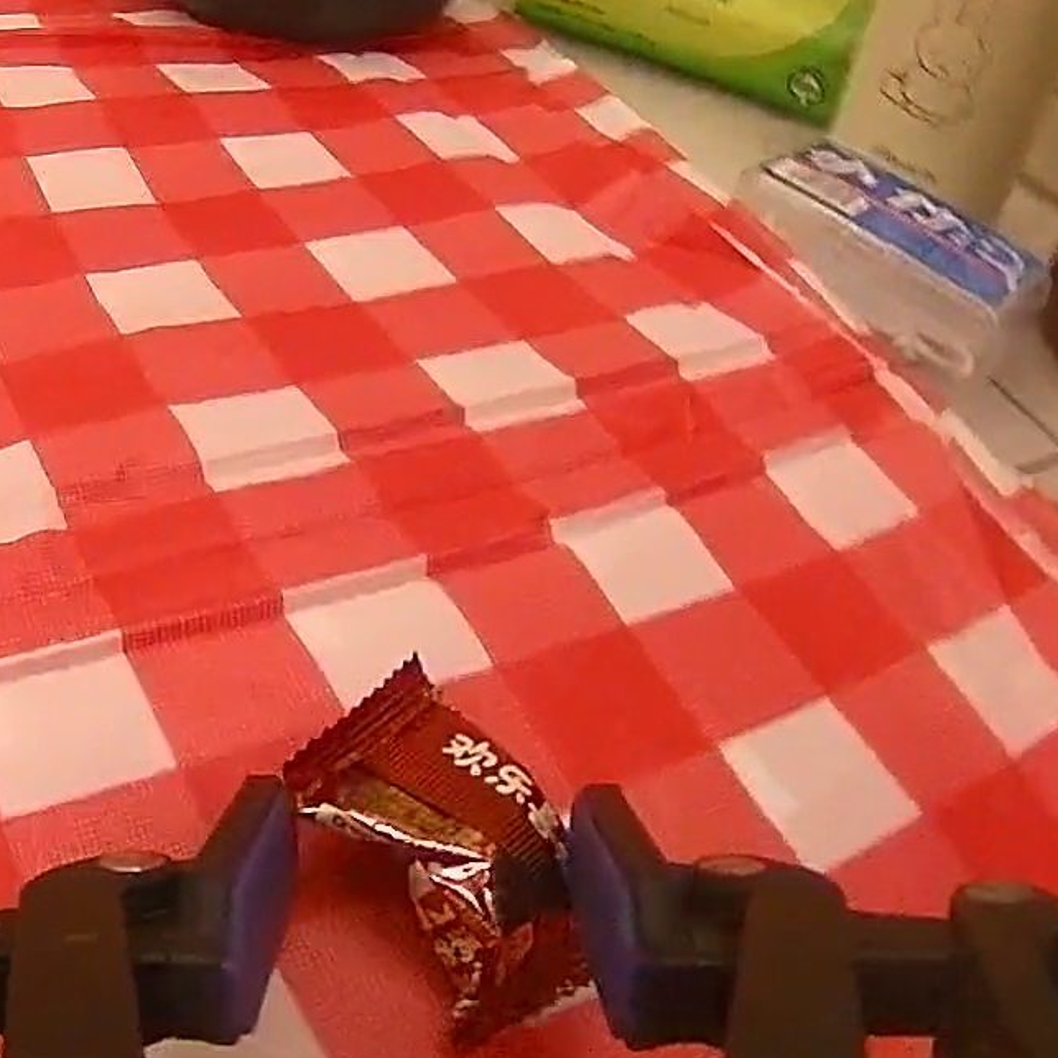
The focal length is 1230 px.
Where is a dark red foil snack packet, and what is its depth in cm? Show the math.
Location: (400, 777)
Endpoints: (357, 706), (554, 1000)
Apparent size = √((554 - 357)² + (1000 - 706)²) = 354 px
Real size ≈ 4.7 cm
Depth = focal length · real size / apparent size = 1230 · 4.7 / 354 = 16.3 cm
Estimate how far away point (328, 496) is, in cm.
22.5
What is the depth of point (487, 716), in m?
0.195
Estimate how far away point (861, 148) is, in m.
0.379
